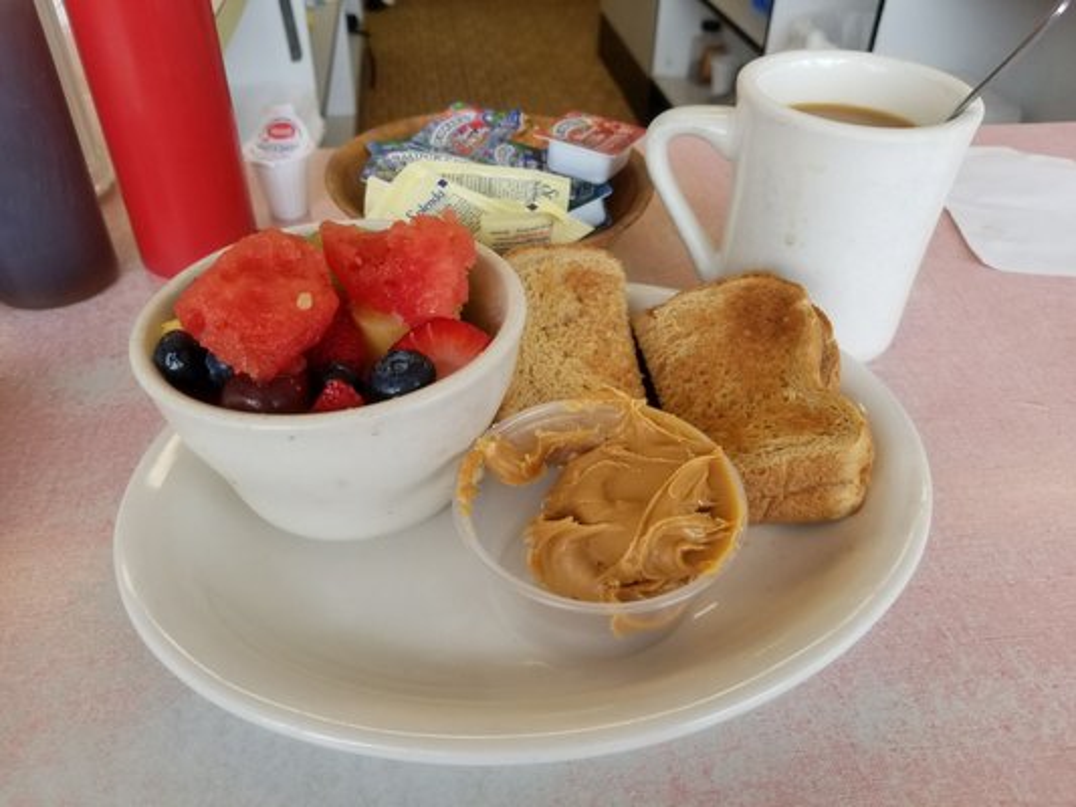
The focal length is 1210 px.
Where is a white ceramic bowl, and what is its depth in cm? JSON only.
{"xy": [348, 444], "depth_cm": 31.8}
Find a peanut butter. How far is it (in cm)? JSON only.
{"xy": [620, 501], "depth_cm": 33.9}
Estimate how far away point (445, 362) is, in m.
0.335
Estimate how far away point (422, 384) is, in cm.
32.5
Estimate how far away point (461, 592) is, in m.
0.350
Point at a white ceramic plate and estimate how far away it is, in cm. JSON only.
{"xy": [455, 650], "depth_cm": 33.4}
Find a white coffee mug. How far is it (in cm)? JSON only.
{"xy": [828, 180], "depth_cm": 40.2}
